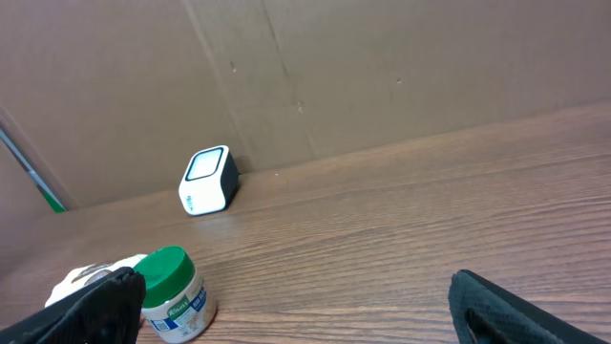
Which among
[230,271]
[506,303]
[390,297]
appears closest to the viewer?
[506,303]

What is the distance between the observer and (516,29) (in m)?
0.478

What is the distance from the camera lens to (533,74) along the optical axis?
0.502 m

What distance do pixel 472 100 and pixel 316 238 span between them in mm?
373

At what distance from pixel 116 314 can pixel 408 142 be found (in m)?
0.571

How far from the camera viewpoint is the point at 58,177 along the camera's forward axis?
2.942 ft

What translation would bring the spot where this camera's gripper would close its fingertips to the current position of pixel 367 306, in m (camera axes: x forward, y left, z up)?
(0.205, -0.063, -0.096)

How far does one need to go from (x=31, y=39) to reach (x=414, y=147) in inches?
33.37

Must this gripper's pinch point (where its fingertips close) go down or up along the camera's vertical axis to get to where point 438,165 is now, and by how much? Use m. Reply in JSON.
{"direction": "up", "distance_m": 0.043}

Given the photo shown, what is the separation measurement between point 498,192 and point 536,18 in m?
0.294

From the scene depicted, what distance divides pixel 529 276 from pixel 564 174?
18.0 centimetres

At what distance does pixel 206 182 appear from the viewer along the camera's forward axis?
0.567m

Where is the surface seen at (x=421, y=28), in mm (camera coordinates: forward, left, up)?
(504, -194, 233)

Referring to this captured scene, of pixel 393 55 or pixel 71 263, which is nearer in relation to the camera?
pixel 393 55

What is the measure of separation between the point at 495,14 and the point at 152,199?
0.791 meters

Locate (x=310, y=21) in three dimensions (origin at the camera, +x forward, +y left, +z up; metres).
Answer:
(0.533, -0.014, 0.257)

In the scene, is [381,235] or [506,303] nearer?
[506,303]

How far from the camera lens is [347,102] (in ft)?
1.934

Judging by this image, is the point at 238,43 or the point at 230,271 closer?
the point at 230,271

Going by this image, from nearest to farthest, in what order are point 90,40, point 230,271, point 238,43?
point 230,271
point 238,43
point 90,40

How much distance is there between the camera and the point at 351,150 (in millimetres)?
635

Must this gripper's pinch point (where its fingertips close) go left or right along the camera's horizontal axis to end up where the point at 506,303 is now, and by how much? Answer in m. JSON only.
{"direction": "right", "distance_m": 0.047}

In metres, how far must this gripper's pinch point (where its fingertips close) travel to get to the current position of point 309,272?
0.282

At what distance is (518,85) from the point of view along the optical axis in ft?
1.691

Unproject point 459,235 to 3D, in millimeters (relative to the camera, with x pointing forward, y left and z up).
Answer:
(341, -174, -72)

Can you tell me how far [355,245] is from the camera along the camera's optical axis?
1.250 feet

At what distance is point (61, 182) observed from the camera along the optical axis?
2.971ft
